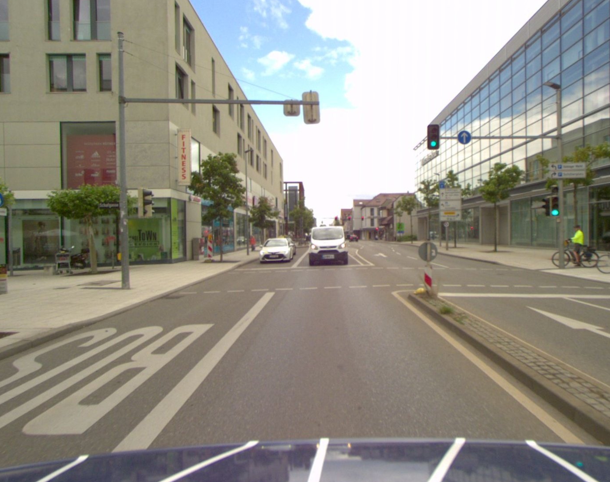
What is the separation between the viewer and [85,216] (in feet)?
69.3

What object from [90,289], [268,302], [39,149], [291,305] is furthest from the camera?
[39,149]

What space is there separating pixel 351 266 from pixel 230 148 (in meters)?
20.7

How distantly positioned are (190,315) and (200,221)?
19.0m

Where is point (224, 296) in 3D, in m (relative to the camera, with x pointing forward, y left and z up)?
(11.46, 2.22, -1.57)

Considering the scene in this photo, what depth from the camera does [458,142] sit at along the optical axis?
1618cm

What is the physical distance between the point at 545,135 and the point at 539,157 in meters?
11.1

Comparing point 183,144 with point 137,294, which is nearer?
point 137,294

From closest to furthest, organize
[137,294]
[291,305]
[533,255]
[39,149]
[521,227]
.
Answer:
[291,305], [137,294], [39,149], [533,255], [521,227]

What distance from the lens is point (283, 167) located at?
79.4 meters

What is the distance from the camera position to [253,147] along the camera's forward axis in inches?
1843

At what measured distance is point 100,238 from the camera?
775 inches

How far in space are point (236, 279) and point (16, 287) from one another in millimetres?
7989

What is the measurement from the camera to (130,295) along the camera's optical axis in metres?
11.9

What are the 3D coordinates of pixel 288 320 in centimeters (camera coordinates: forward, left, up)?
(799, 31, -157)

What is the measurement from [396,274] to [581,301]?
22.2ft

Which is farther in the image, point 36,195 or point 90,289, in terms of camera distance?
point 36,195

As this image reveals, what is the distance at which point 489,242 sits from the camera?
41708mm

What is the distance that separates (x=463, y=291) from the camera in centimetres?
1087

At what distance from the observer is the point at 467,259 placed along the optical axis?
2449 centimetres

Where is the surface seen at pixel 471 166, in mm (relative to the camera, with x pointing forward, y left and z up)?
(43133, -18380, 8212)

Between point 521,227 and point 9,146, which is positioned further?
point 521,227

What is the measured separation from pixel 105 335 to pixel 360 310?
4.91 m
